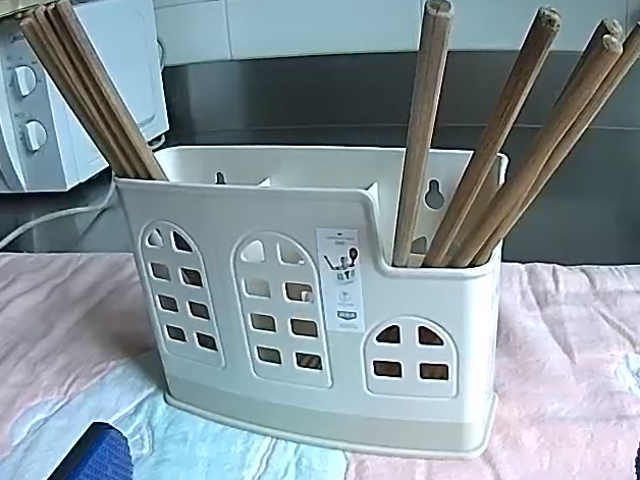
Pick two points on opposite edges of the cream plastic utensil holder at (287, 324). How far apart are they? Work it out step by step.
Actual size ~ 15.7 cm
Edge pixels: (303, 441), (312, 146)
Apparent size = sqrt((312 - 303)**2 + (441 - 146)**2) = 295 px
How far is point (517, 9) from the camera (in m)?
0.924
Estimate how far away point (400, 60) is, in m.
0.972
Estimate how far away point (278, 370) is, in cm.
31.4
